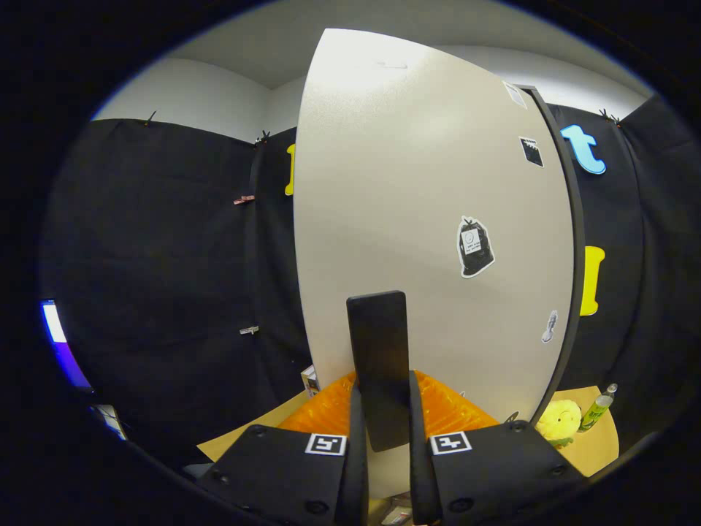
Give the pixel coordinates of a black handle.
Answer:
(377, 365)

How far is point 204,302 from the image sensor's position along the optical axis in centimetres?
85.4

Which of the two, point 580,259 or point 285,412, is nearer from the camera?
point 580,259

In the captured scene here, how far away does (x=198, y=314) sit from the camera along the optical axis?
82.2 centimetres

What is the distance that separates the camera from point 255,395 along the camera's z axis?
37.44 inches

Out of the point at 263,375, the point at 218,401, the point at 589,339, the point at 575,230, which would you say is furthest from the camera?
the point at 263,375

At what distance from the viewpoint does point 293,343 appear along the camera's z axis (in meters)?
1.00

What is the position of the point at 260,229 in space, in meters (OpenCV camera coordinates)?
(-0.413, -0.173, 1.027)

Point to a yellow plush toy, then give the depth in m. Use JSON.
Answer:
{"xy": [558, 421], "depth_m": 0.290}

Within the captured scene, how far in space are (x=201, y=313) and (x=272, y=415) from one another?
526mm

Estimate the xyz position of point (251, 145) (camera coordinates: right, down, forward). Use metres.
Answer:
(-0.546, -0.697, 1.039)

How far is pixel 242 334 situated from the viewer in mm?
980

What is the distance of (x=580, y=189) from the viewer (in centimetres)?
50.0

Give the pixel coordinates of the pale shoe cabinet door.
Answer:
[427,219]

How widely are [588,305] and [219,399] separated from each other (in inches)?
62.33

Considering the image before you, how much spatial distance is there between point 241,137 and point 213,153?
0.22 m

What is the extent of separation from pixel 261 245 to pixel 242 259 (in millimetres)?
120

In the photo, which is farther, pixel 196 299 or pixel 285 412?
pixel 196 299

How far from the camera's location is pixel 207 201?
0.88 m

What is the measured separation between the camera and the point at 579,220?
0.667 feet
